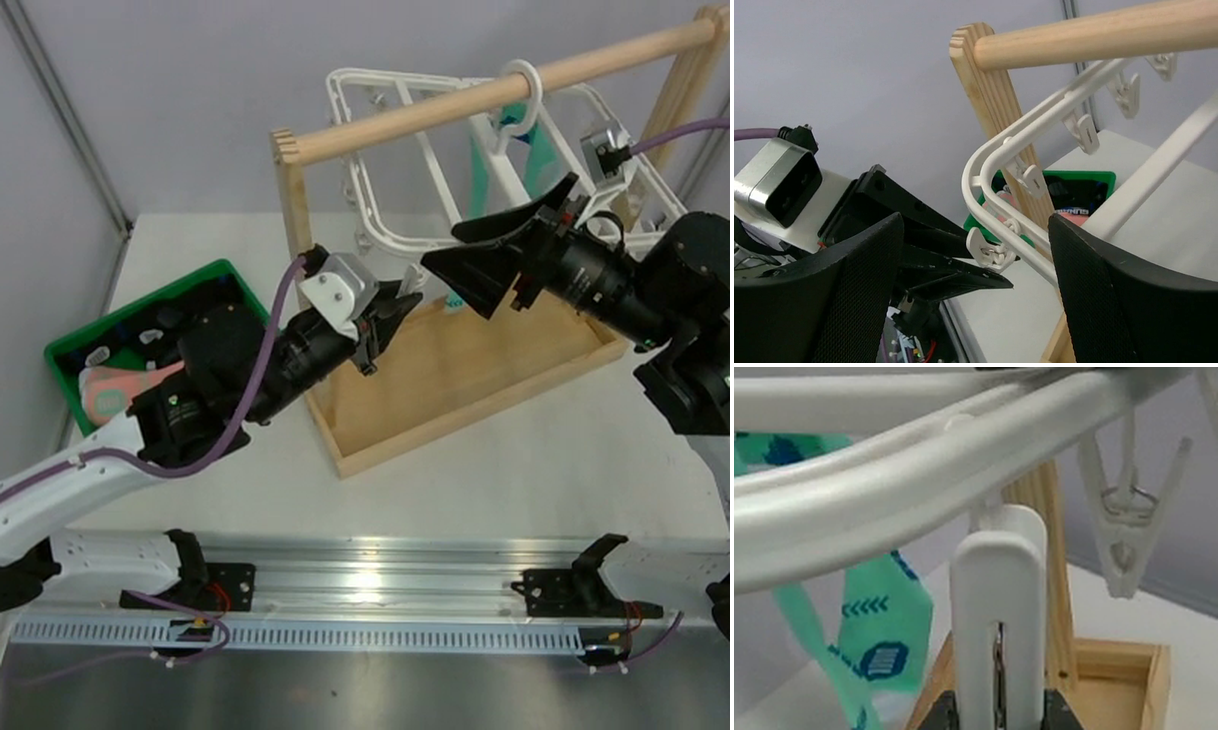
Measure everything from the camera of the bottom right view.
**Question:** the depth at the point at x=901, y=491?
**Answer:** 0.122 m.

**Question:** So how far is the point at x=1071, y=679 from the point at x=1147, y=677?
**Answer:** 0.077 m.

**Question:** Any idea how far the point at x=1192, y=634 is from the point at x=901, y=491?
**Answer:** 0.741 m.

**Question:** Are the camera and the point at x=1192, y=634 separated by more than 2 m? (Y/N)
**Answer:** N.

**Question:** What's the distance to the point at x=1039, y=420 from the camera position?
**Answer:** 0.126 m.

**Question:** Depth to the point at x=1147, y=677, please.
**Answer:** 0.741 m.

**Question:** Find the distance between the point at x=1023, y=598 and the point at x=1039, y=420.
**Answer:** 0.030 m.

